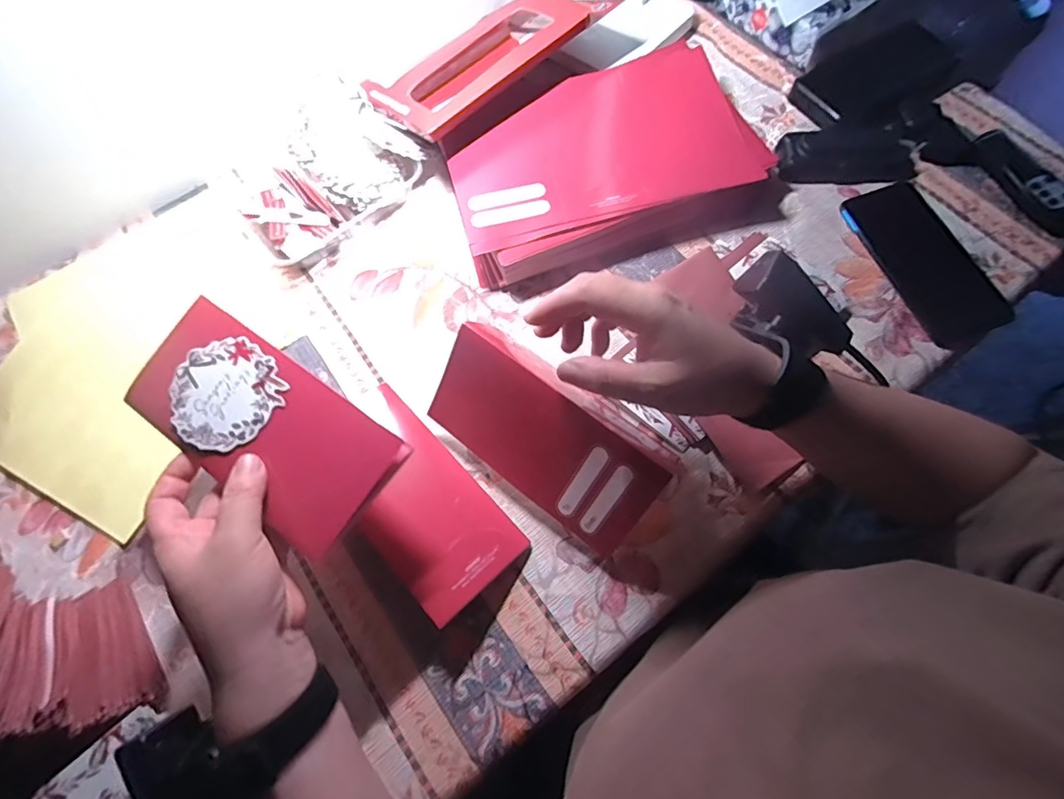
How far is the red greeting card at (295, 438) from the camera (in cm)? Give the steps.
Opposite edges: (161, 344), (363, 507)
Real size ≈ 16.1 cm
Size in pixels = √((363 − 161)² + (507 − 344)²) = 260 px
Focal length ≈ 510 px
Distance = focal length × real size ÷ size in pixels = 510 × 16.1 ÷ 260 = 31.6 cm
